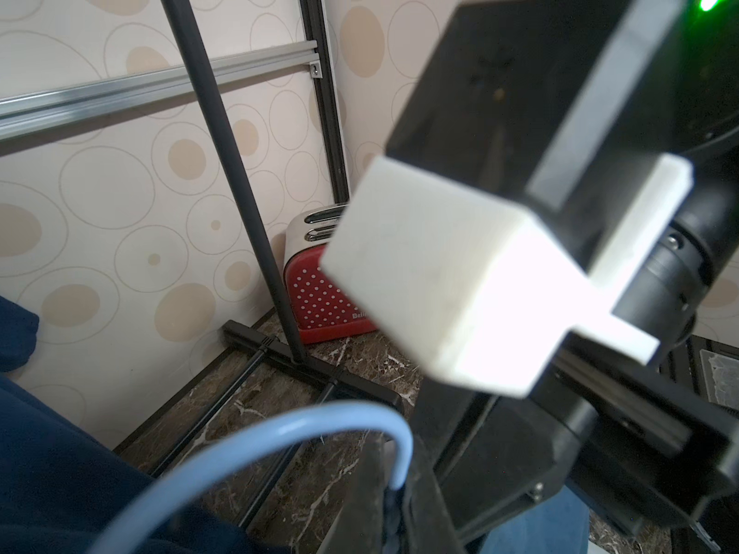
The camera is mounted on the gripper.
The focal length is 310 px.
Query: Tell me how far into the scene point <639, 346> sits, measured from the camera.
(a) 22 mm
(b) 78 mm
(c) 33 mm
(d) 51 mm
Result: (b)
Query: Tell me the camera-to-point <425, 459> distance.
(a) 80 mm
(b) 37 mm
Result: (a)
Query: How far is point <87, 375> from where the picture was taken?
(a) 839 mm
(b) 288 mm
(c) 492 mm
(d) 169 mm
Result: (c)
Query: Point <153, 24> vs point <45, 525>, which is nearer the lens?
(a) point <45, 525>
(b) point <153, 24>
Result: (a)
